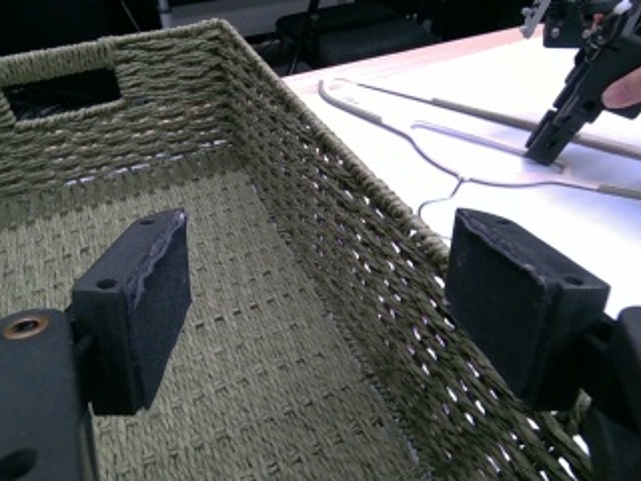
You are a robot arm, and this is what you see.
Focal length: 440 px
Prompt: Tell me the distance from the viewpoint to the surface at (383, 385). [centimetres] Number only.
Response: 24.5

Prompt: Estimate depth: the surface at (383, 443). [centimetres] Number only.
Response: 22.7

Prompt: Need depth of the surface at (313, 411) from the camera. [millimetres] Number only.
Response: 237

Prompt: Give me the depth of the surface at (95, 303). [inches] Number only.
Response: 2.8

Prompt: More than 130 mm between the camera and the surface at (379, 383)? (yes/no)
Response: yes

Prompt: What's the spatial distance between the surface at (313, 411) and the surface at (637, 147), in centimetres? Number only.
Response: 41.3

